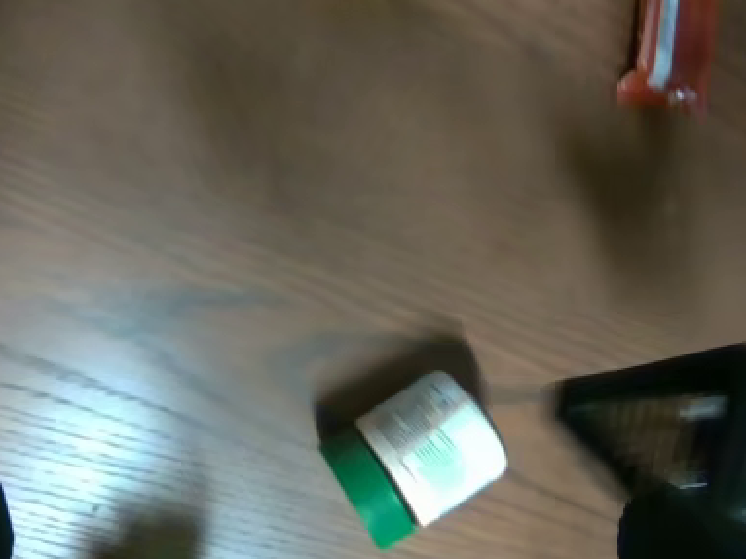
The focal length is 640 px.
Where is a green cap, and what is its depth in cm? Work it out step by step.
Pixel: (369, 485)
Edges: (349, 499), (389, 475)
Apparent span = √((389 − 349)² + (499 − 475)²) = 47 px
True span ≈ 2.4 cm
Distance = focal length × true span ÷ apparent span = 640 × 2.4 ÷ 47 = 32.7 cm
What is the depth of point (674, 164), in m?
0.41
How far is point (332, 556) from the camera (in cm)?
38.4
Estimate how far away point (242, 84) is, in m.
0.35
